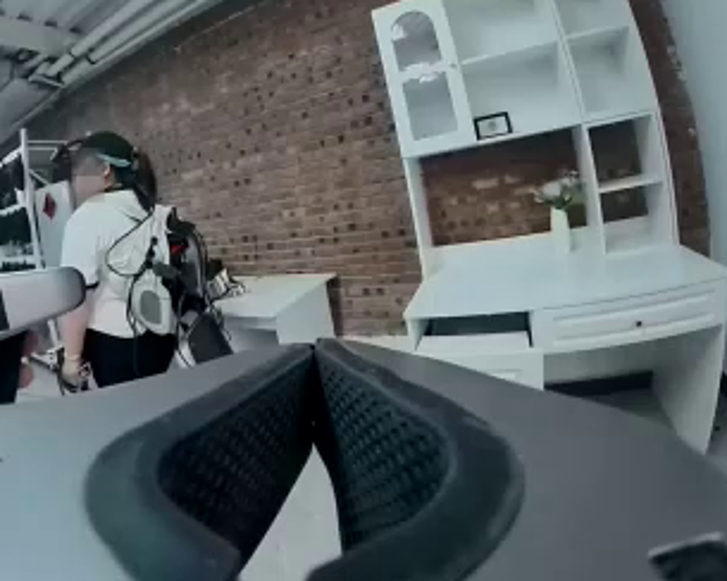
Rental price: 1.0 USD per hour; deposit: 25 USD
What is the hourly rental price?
The rental price is 1.0 USD per hour.

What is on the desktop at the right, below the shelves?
A white vase with flowers

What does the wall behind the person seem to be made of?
It seems to be made of brick.

Depth to the desk at pixel <578, 275>, please. In m, please. Answer in a sentence.
Looking through the camera, the desk at pixel <578, 275> is about 1.19 m away.

How far away does the spot at <232, 255> sit from the point where this was shot? In m, please. Answer in a sentence.
From where the picture was taken, the spot at <232, 255> is about 2.16 m away.

Would you say the spot at <39, 134> sits under 6.3 m away from the camera?
Yes.

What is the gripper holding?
Nothing

which of the spot at <70, 253> and the spot at <377, 139> does the camera see from farther away
Answer in a sentence.
Of the pair the spot at <70, 253> and the spot at <377, 139>, the one farther out is the spot at <377, 139>.

